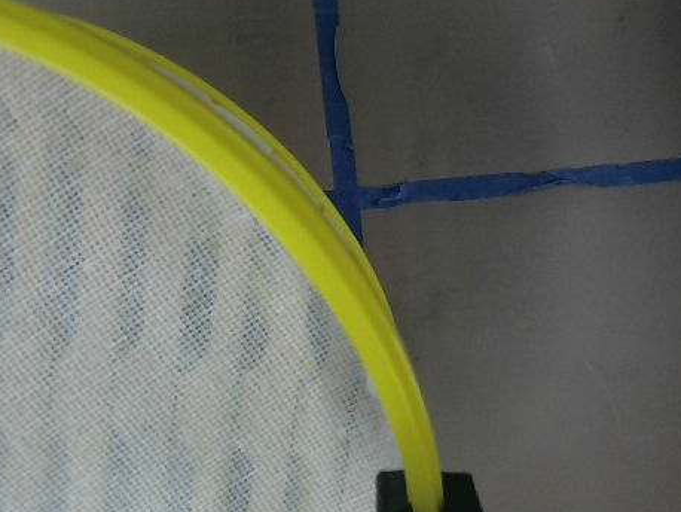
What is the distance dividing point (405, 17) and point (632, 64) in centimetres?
9.8

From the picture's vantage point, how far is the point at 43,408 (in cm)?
16.1

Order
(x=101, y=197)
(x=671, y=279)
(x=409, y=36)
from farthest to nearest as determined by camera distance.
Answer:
(x=671, y=279) → (x=409, y=36) → (x=101, y=197)

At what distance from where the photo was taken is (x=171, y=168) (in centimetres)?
14.6

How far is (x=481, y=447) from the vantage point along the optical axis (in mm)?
304

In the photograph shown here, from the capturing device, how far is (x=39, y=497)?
0.17 metres

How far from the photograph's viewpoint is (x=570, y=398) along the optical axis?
0.997 feet

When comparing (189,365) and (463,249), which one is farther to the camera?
(463,249)

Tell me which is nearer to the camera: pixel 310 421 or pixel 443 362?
pixel 310 421

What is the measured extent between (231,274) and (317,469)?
5.0cm

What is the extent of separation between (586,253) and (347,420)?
0.18 m

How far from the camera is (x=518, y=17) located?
280 mm

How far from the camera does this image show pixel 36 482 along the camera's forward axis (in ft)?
0.54

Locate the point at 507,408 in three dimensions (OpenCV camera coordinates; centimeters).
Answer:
(7.4, 6.7, 30.2)

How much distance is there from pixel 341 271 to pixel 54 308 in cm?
6.9

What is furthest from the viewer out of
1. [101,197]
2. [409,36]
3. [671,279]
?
[671,279]

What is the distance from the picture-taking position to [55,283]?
15.4 centimetres

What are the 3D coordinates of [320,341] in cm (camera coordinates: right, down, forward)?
(-0.4, 1.9, 15.3)

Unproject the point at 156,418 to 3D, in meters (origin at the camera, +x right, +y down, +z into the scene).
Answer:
(-0.042, 0.038, 0.161)

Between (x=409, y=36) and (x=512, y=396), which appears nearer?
(x=409, y=36)

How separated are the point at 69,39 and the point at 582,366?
0.25 m

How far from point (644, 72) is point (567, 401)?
14.6 centimetres

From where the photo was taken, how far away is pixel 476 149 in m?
0.29
